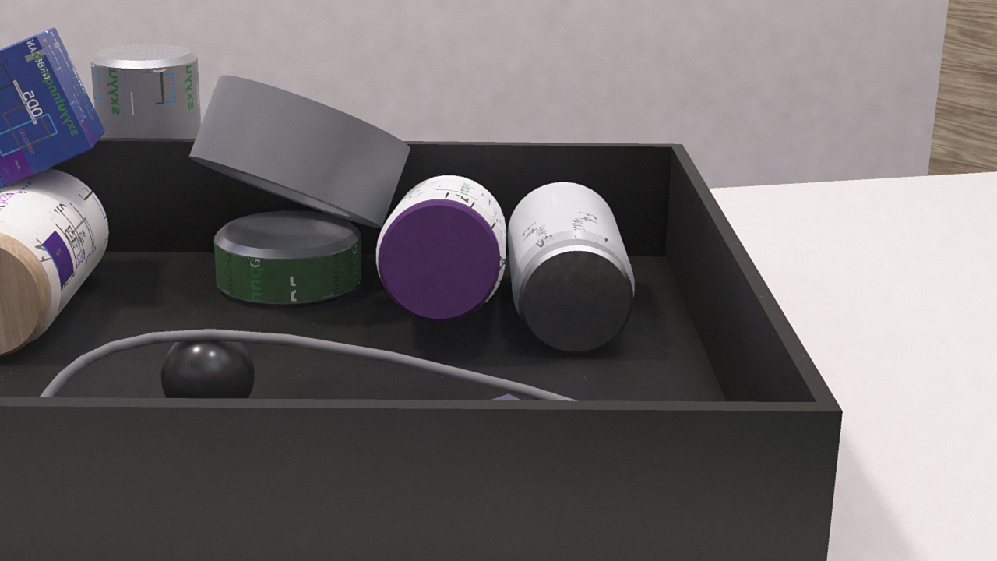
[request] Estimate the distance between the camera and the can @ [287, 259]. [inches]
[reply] 31.0
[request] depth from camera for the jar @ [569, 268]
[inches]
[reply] 28.3
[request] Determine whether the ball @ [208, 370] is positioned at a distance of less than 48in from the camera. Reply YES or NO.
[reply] YES.
